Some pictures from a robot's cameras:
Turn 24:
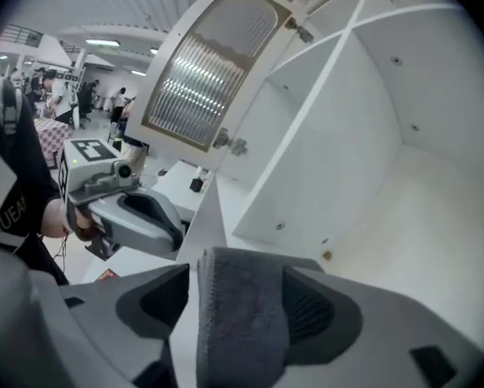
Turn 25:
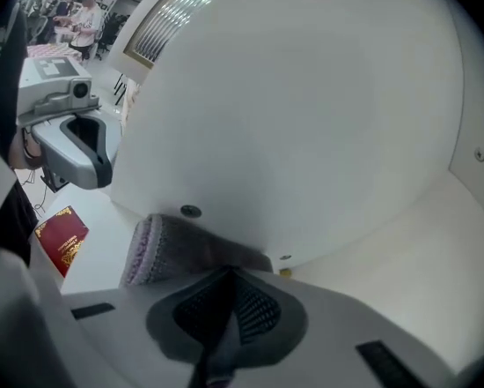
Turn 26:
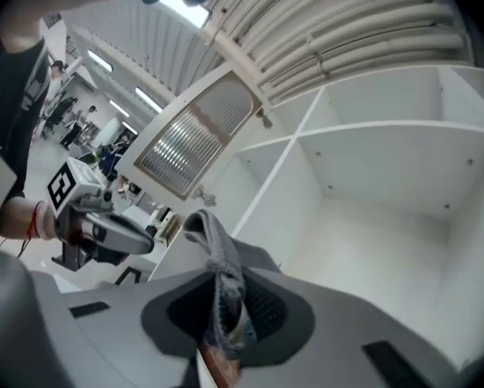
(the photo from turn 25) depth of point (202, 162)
63 mm
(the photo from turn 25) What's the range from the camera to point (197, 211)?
87 mm
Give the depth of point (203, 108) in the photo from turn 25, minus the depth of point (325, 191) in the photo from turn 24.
-117 mm
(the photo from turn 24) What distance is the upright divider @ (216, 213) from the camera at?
481 mm
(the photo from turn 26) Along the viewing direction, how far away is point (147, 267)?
803 mm
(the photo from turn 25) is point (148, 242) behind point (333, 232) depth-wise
no
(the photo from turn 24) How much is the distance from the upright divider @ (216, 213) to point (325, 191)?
386 mm
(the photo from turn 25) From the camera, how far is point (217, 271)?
93 mm
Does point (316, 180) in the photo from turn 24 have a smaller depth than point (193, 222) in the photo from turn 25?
no
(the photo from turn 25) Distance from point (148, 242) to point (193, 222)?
37 mm
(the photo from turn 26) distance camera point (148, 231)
1085 mm
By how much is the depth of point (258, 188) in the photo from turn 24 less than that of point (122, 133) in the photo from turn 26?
3386 mm
